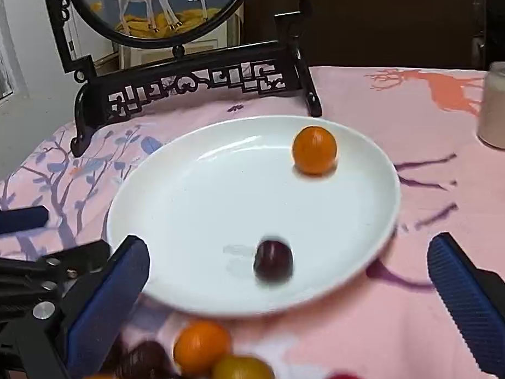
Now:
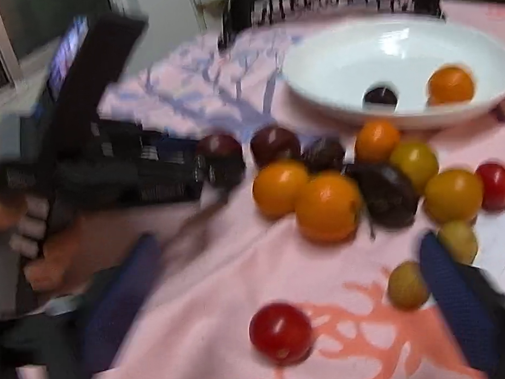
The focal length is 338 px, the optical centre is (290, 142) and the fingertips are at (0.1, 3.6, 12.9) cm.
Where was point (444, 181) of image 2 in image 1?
out of view
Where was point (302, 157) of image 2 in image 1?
[120, 368]
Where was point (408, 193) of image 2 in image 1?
out of view
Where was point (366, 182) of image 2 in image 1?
out of view
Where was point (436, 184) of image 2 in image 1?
out of view
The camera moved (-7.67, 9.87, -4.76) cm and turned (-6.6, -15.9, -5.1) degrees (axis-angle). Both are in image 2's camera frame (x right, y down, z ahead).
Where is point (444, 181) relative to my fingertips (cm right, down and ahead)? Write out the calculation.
In image 1: out of view, so can't triangulate
Depth by eye ≈ 18.6 cm
Right of the camera ≈ 9.2 cm
Down from the camera ≈ 2.4 cm
From the fingertips = (right, down, depth) − fingertips = (9.2, 2.4, 18.6) − (0.1, 3.6, 12.9) = (9.1, -1.2, 5.7) cm
Between the fingers? no
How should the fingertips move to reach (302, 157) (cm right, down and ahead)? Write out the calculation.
In image 1: (120, 368)
Lens distortion: too large to triangulate
Depth by eye ≈ 23.4 cm
Right of the camera = (x − centre x) × depth ÷ focal length = (302 − 290) × 23.4 ÷ 338 = 0.8 cm
Down from the camera = (y − centre y) × depth ÷ focal length = (157 − 142) × 23.4 ÷ 338 = 1.0 cm
From the fingertips = (right, down, depth) − fingertips = (0.8, 1.0, 23.4) − (0.1, 3.6, 12.9) = (0.7, -2.6, 10.5) cm
Between the fingers? no
